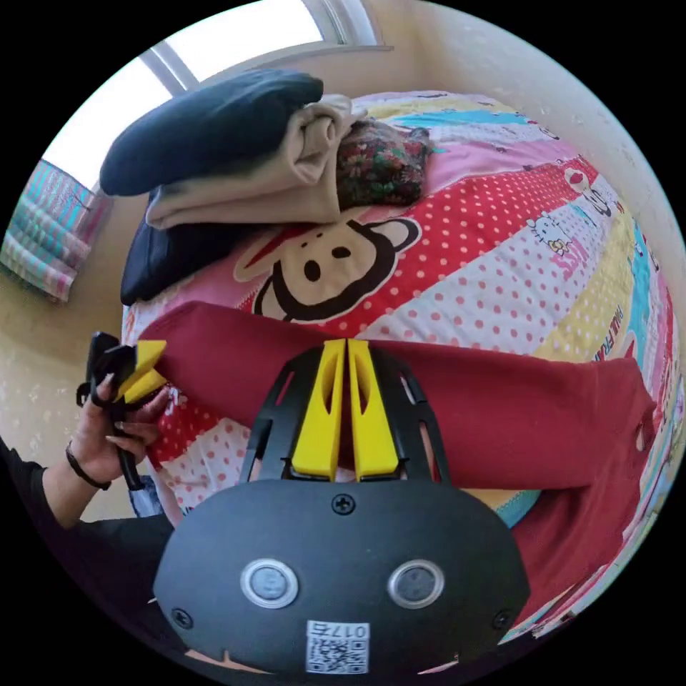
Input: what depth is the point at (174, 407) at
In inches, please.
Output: Roughly 7.7 inches.
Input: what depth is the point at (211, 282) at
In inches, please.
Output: Roughly 8.9 inches.
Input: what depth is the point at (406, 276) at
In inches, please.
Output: Roughly 6.9 inches.
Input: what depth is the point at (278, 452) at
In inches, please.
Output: Roughly 2.4 inches.
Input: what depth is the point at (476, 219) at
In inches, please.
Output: Roughly 6.6 inches.
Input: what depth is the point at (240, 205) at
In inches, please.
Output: Roughly 6.3 inches.
